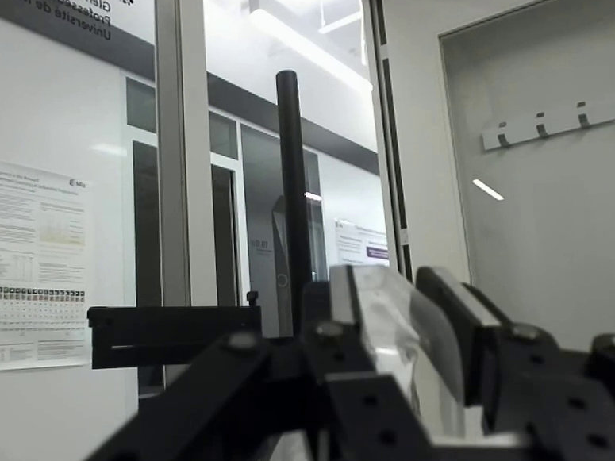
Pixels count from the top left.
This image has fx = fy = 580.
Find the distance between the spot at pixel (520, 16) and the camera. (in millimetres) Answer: Somewhere near 2119 mm.
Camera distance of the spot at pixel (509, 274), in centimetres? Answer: That's 204.1 cm.
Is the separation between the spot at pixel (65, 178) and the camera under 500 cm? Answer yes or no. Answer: yes
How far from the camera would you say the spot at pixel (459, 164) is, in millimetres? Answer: The depth is 2216 mm.
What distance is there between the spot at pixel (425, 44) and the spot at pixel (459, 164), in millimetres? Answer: roughly 499 mm
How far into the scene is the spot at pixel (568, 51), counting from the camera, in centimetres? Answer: 199.5 cm or so.
